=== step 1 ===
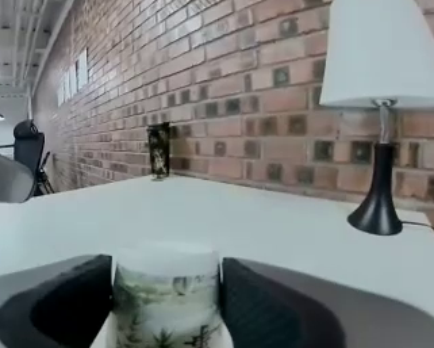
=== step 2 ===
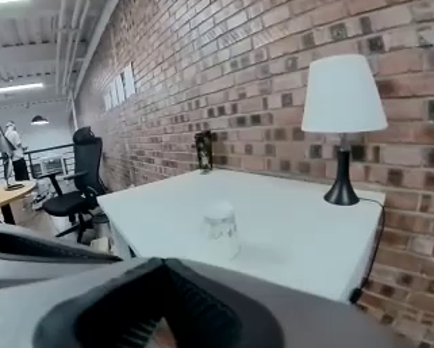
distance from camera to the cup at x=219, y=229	35.6 cm
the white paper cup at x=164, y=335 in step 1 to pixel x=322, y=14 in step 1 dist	60.0 cm
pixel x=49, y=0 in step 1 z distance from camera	136.8 cm
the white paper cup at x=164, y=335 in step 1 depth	7.6 cm
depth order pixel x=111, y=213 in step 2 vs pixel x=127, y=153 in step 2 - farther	Pixel x=127, y=153 in step 2
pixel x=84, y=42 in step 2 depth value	274.9 cm
